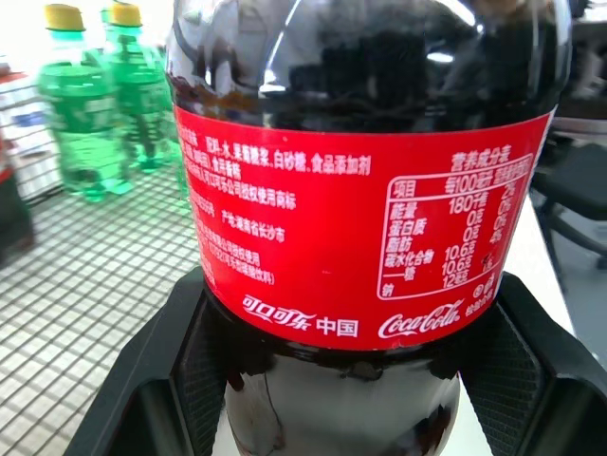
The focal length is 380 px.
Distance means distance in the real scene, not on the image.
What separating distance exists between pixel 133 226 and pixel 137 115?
0.343 feet

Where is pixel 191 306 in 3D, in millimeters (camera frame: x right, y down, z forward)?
(-21, 14, 70)

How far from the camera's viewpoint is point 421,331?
0.193 ft

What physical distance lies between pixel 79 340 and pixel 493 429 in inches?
9.68

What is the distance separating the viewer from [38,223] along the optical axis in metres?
0.322

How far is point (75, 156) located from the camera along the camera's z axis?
31.7 cm

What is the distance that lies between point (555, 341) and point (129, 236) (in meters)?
0.321

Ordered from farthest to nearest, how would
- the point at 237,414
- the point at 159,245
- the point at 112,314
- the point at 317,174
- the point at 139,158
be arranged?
1. the point at 139,158
2. the point at 159,245
3. the point at 112,314
4. the point at 237,414
5. the point at 317,174

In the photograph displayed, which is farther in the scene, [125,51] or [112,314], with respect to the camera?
[125,51]

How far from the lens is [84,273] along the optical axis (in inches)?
11.09

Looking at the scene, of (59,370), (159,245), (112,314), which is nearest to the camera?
(59,370)

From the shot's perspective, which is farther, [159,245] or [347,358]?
[159,245]

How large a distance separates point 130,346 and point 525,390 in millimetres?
66

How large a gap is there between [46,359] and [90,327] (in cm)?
2.9

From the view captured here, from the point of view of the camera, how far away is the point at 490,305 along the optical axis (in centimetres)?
6.9

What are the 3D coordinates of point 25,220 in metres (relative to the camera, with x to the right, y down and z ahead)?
(-0.209, -0.006, 0.279)

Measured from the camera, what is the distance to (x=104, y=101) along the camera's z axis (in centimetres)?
30.5

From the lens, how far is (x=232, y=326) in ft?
0.218

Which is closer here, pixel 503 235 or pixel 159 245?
pixel 503 235

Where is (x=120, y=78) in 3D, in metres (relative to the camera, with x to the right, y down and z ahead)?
(-0.159, -0.132, 0.324)

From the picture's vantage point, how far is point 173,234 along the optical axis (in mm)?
325

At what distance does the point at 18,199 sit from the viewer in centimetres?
26.9
